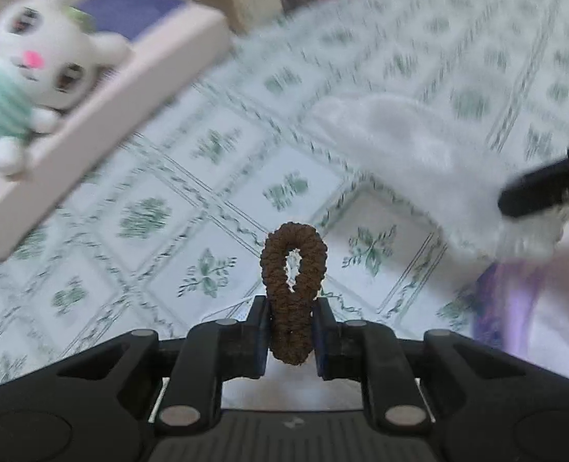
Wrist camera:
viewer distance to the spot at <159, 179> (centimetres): 34.7
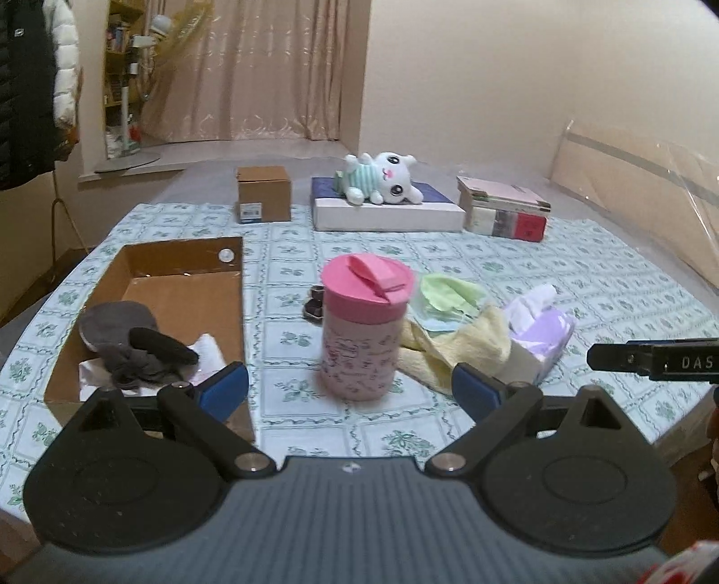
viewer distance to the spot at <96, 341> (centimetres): 27.2
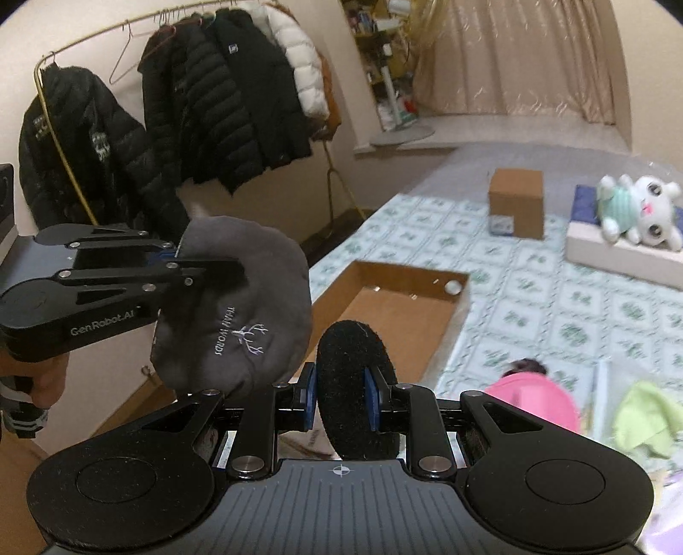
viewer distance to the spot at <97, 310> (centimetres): 11.3
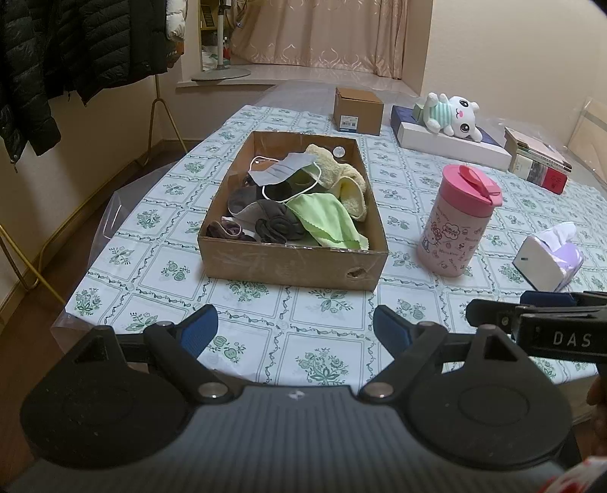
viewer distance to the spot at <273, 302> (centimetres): 32.3
